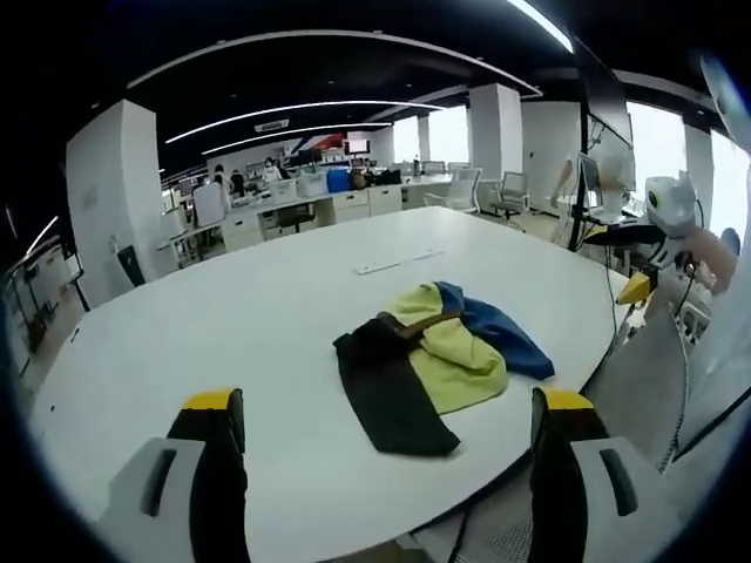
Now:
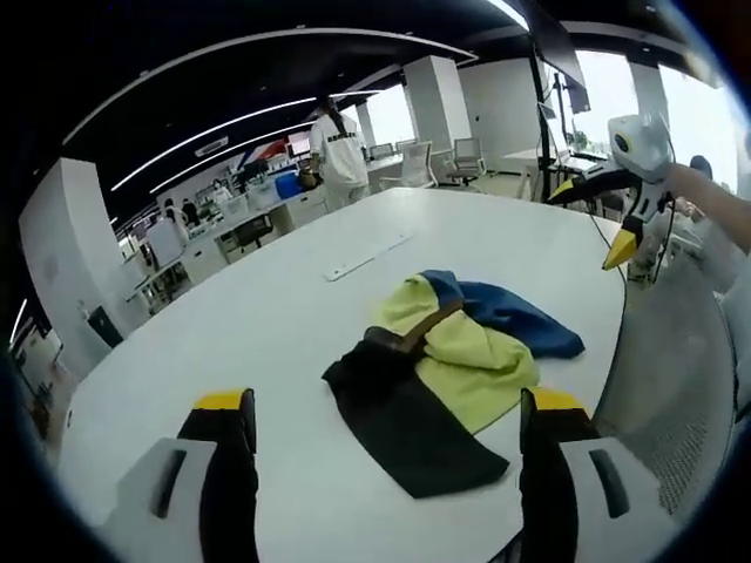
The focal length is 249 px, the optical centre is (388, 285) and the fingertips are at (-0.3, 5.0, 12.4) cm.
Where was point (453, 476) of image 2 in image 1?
[416, 443]
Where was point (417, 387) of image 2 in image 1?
[406, 369]
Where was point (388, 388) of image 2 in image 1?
[384, 364]
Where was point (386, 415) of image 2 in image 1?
[376, 383]
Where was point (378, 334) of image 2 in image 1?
[387, 318]
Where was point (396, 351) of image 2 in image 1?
[397, 335]
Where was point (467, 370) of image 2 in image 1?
[449, 364]
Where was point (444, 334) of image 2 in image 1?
[439, 333]
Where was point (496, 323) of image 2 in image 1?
[485, 335]
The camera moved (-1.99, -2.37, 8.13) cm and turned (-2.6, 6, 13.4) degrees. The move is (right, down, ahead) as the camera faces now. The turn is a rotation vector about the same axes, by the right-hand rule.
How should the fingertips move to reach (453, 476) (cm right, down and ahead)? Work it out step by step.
Match in image 1: (416, 443)
Lens distortion: too large to triangulate
Depth by eye ≈ 18.4 cm
Right of the camera ≈ 6.4 cm
Down from the camera ≈ 18.9 cm
From the fingertips = (right, down, depth) - fingertips = (6.4, 18.9, 18.4) - (-0.3, 5.0, 12.4) = (6.7, 13.9, 6.0) cm
Between the fingers? no
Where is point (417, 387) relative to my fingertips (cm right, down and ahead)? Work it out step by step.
Match in image 1: (406, 369)
Lens distortion: too large to triangulate
Depth by eye ≈ 29.4 cm
Right of the camera ≈ 3.6 cm
Down from the camera ≈ 13.0 cm
From the fingertips = (right, down, depth) - fingertips = (3.6, 13.0, 29.4) - (-0.3, 5.0, 12.4) = (3.9, 8.0, 17.0) cm
Between the fingers? no
